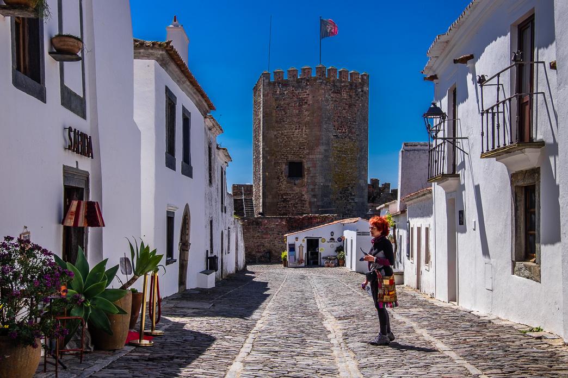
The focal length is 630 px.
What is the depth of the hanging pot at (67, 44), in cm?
785.9
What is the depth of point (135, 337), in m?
7.820
